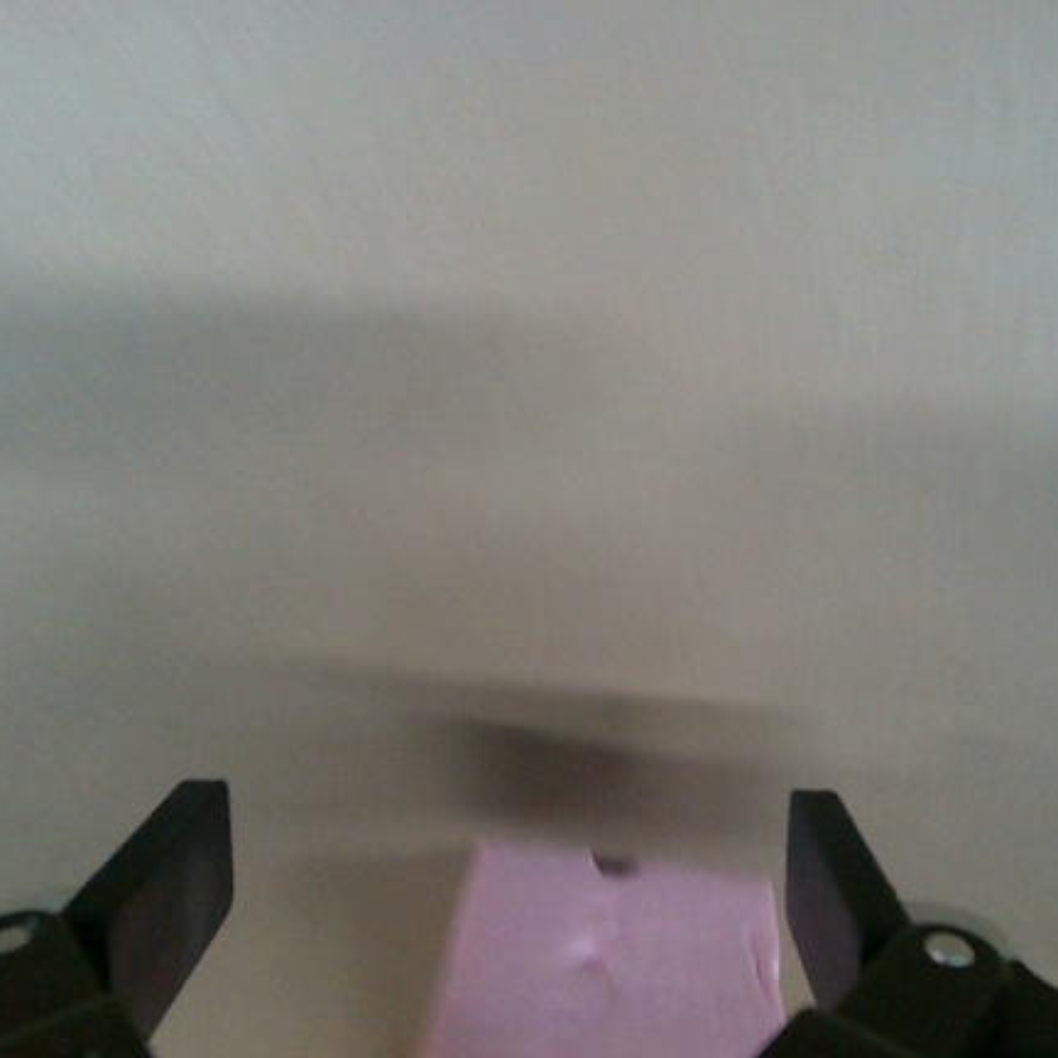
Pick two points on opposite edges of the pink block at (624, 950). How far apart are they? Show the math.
Actual size: about 5.9 cm
Edges: (449, 950), (777, 950)
Size in pixels = 777 - 449 = 328 px
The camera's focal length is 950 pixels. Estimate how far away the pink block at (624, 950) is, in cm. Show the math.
Depth = focal length * actual size / size in pixels = 950 * 5.9 / 328 = 17.1 cm
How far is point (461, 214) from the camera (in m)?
0.172
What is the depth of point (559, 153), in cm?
16.8
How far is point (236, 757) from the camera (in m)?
0.198
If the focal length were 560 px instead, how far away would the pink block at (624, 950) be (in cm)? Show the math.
Depth = focal length * actual size / size in pixels = 560 * 5.9 / 328 = 10.1 cm
